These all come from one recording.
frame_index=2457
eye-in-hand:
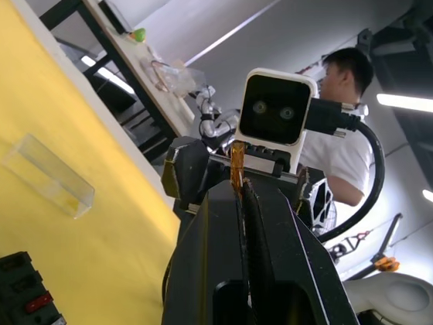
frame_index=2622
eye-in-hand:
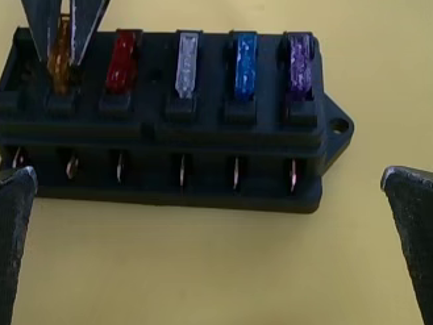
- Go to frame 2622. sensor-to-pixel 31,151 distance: 14.8 cm
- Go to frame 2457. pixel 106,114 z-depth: 61.6 cm
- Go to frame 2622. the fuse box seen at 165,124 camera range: 13.8 cm
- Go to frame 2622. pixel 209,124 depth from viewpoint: 13.8 cm
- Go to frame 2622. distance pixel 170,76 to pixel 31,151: 4.7 cm
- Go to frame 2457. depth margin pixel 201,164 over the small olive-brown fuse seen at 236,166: 8.3 cm
